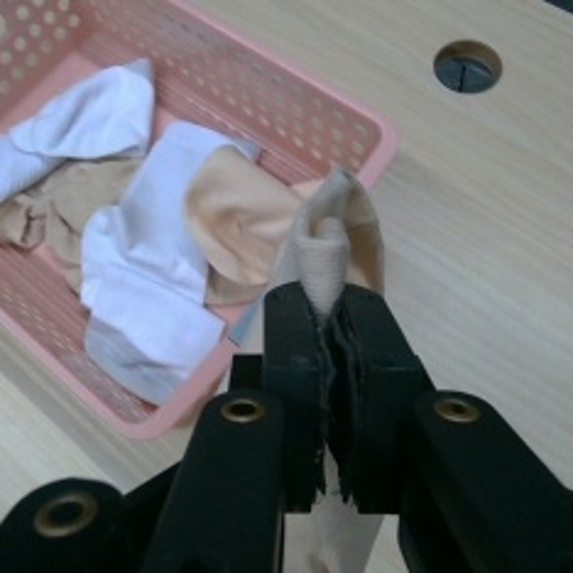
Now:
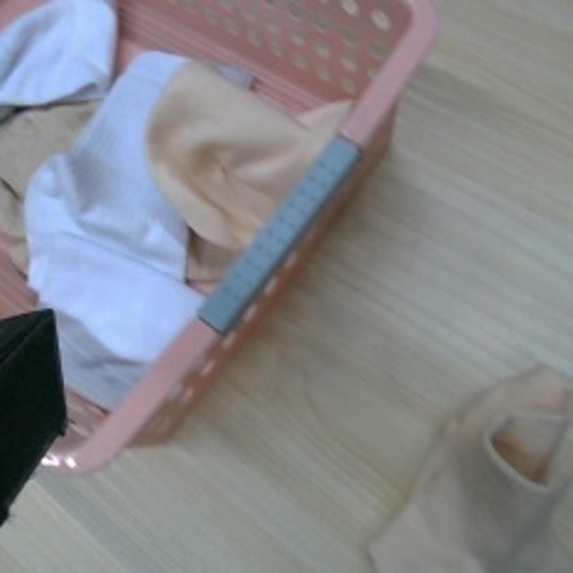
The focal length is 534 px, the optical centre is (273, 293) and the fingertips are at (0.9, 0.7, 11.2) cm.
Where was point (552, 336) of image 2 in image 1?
[472, 360]
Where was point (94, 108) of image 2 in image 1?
[136, 165]
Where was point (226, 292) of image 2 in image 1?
[247, 320]
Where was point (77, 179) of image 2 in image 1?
[127, 225]
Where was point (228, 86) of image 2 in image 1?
[248, 168]
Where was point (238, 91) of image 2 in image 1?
[255, 172]
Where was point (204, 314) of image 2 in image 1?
[230, 335]
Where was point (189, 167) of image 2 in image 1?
[215, 222]
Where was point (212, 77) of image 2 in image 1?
[237, 160]
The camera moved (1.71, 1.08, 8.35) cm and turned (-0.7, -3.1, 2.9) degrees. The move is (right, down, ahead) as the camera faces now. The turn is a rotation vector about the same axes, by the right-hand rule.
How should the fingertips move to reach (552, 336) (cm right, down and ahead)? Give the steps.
Match in image 1: (472, 360)
Lens distortion: small
Corrected for the turn = (472, 360) rotated by (0.7, 3.1, -2.9) degrees = (508, 344)
Disparity in x = 508 - 552 = -44 px
Pixels from centre = 508 - 273 = 235 px
Depth = (focal length · move right - pixels from centre · move ahead) / disparity = (534 · 1.71 - 235 · 8.35) / (-44) = (913.14 - 1962.25) / (-44) = -1049.11 / (-44) = 23.8 cm
Right of the camera = (x - centre x) · depth / focal length = (552 - 273) · 23.8 / 534 = 12.4 cm
Down from the camera = (y - centre y) · depth / focal length = (336 - 293) · 23.8 / 534 = 1.9 cm
From the fingertips = (right, down, depth) - fingertips = (12.4, 1.9, 23.8) - (0.9, 0.7, 11.2) = (11.5, 1.2, 12.6) cm
Between the fingers? no
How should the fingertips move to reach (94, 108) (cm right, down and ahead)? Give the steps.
Match in image 1: (136, 165)
Lens distortion: small
Corrected for the turn = (136, 165) rotated by (0.7, 3.1, -2.9) degrees = (160, 166)
Disparity in x = 160 - 94 = 66 px
Pixels from centre = 160 - 273 = -113 px
Depth = (focal length · move right - pixels from centre · move ahead) / disparity = (534 · 1.71 - (-113) · 8.35) / 66 = (913.14 - (-943.55)) / 66 = 1856.69 / 66 = 28.1 cm
Right of the camera = (x - centre x) · depth / focal length = (94 - 273) · 28.1 / 534 = -9.4 cm
Down from the camera = (y - centre y) · depth / focal length = (108 - 293) · 28.1 / 534 = -9.7 cm
From the fingertips = (right, down, depth) - fingertips = (-9.4, -9.7, 28.1) - (0.9, 0.7, 11.2) = (-10.3, -10.4, 16.9) cm
Between the fingers? no
